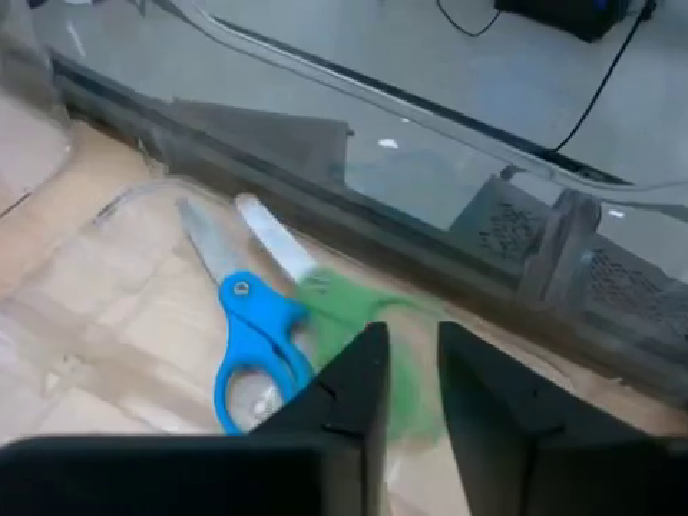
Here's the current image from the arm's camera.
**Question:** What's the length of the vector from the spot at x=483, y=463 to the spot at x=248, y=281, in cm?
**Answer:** Approx. 13.0 cm

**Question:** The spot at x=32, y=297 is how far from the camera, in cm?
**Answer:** Approx. 19.0 cm

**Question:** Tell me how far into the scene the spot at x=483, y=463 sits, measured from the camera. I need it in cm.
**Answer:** Approx. 7.4 cm

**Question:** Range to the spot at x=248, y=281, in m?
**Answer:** Approx. 0.186 m

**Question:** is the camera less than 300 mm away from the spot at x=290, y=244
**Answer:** Yes

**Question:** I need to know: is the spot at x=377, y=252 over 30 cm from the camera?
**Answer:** No

